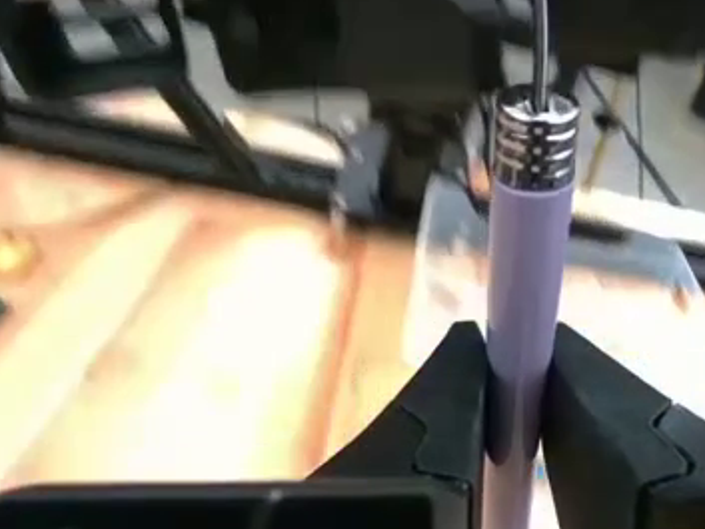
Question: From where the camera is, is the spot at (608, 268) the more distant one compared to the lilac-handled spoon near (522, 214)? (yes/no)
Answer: yes

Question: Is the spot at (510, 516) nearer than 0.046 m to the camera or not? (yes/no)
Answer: no

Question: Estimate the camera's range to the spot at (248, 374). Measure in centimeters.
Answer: 40.3 cm

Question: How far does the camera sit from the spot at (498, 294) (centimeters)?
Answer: 8.6 cm

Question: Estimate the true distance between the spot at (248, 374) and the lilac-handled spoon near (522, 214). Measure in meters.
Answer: 0.342 m

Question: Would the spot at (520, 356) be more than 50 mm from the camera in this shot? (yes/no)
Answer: yes

